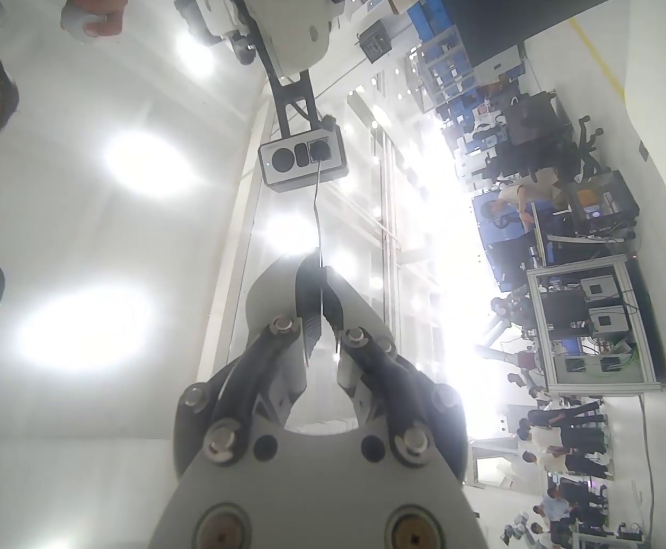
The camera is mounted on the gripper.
(1) In this image, is the surface at (134,99) over 870 centimetres away from the camera?
Solution: nope
(2) depth from camera for the surface at (511,192)
Spell it out.
Solution: two hundred eighty-three centimetres
(3) Range to the surface at (129,208)? Spell it out.
Solution: three hundred thirty-two centimetres
(4) The surface at (490,218) is how far from the camera? Spell it out.
Solution: three hundred ten centimetres
